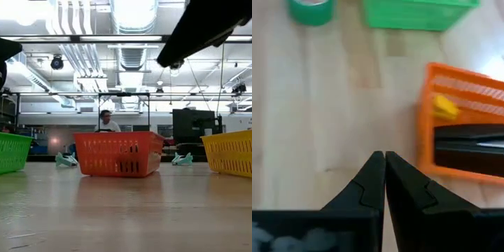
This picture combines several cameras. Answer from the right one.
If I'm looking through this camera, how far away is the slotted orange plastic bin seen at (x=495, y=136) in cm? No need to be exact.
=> approx. 24 cm
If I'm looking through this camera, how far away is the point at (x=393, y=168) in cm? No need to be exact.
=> approx. 9 cm
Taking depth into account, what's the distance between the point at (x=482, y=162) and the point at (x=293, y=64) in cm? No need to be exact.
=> approx. 22 cm
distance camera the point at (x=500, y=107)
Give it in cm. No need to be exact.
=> approx. 28 cm
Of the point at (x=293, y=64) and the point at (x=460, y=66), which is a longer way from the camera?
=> the point at (x=460, y=66)
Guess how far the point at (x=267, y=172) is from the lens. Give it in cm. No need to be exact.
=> approx. 20 cm
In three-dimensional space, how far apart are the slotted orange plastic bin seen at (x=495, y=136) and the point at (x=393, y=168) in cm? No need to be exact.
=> approx. 19 cm
